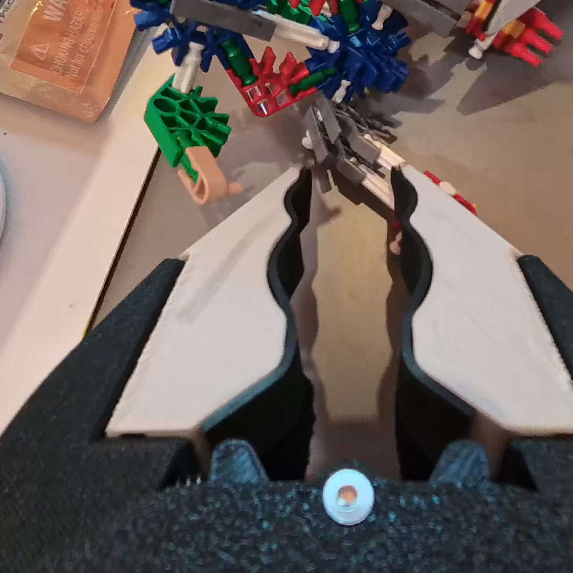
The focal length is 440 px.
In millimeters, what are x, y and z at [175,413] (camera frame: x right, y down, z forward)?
(-15, 18, 72)

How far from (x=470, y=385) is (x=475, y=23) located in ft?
0.45

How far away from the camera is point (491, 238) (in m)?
0.09

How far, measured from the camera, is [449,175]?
0.16 metres

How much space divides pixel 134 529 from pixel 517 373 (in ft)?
0.18

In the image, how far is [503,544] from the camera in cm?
4.9

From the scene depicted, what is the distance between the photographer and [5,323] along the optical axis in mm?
184

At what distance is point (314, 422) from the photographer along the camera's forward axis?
6.49 inches

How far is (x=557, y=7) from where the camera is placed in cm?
15.9

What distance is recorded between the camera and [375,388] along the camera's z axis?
162 millimetres

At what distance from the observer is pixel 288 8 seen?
0.396ft

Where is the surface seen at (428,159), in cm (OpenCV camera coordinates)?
(5.8, -5.2, 16.5)

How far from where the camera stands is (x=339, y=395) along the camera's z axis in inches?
6.46

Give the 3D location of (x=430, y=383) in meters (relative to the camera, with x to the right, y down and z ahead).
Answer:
(0.023, 0.015, 0.069)
